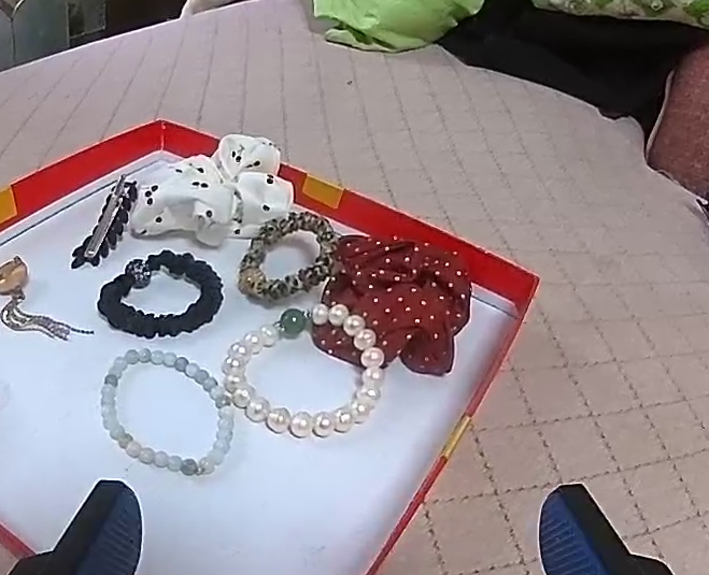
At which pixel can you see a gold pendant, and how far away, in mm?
[11, 279], 294 mm

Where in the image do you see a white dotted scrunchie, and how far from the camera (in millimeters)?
[224, 199], 330 millimeters

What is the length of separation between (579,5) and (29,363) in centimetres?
63.7

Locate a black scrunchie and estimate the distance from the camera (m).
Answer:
(159, 296), 0.311 m

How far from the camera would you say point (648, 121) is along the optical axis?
0.682 meters

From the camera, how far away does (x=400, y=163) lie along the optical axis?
49.5 centimetres

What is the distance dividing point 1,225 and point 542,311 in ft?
1.023

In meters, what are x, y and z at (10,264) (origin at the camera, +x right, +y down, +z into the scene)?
(-0.172, -0.013, 0.299)

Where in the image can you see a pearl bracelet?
(305, 376)

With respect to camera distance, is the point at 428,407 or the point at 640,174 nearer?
the point at 428,407

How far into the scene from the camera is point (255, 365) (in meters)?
0.288

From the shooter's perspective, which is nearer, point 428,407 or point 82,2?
point 428,407

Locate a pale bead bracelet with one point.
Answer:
[170,414]

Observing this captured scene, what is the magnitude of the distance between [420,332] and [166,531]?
0.137 metres

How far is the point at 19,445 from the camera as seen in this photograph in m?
0.230

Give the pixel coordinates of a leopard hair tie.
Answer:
(288, 255)

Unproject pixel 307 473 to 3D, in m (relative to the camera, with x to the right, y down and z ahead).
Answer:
(-0.018, 0.072, 0.249)

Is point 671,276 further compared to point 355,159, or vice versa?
point 355,159

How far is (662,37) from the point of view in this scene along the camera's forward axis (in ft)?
2.026

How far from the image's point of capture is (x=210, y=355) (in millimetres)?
287

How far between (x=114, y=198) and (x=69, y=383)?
12.5 cm

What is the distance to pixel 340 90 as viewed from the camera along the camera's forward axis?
1.948ft

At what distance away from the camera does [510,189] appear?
496 mm
